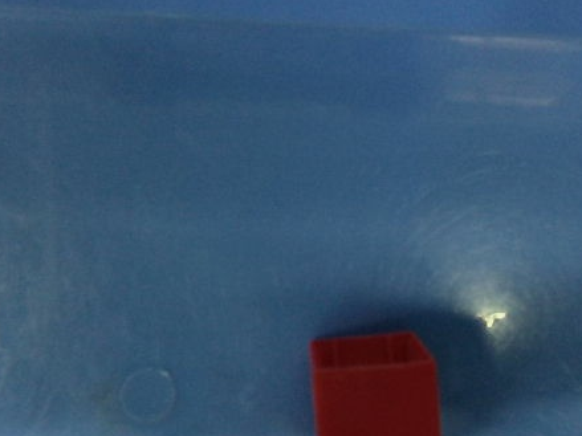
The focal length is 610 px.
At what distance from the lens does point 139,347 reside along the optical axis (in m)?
0.180

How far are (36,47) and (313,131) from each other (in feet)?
0.262

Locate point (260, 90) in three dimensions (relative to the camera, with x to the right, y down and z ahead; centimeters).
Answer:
(-0.9, -3.6, 17.8)

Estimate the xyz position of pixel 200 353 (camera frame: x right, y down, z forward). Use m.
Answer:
(-0.026, 0.040, 0.180)

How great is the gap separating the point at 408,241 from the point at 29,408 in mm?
120

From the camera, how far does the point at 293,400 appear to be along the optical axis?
7.10 inches

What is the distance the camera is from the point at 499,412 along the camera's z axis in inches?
7.13

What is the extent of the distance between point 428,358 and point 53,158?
117mm

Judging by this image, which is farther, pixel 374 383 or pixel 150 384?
pixel 150 384

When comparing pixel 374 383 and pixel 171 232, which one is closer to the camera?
pixel 374 383

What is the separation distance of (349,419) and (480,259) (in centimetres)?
6.5

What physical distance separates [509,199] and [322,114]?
61mm

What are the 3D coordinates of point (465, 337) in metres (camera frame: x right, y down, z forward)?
(0.053, 0.036, 0.181)

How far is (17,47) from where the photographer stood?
0.177 metres

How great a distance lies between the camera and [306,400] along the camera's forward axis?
18.0cm

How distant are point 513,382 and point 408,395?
0.051 m

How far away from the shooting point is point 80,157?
0.584 feet

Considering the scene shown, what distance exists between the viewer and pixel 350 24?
17.6cm

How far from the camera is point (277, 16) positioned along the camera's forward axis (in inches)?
6.92

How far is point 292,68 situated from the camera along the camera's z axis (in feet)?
0.583
